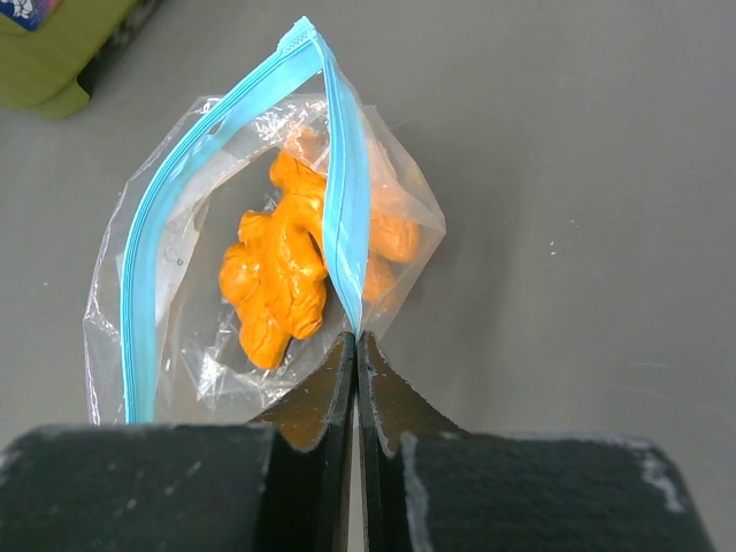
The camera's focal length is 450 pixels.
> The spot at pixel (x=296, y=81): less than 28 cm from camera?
Yes
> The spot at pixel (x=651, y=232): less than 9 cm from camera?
No
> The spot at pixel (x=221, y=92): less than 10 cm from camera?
No
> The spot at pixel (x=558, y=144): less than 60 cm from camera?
Yes
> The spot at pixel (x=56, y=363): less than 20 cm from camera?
No
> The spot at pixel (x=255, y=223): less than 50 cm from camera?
Yes
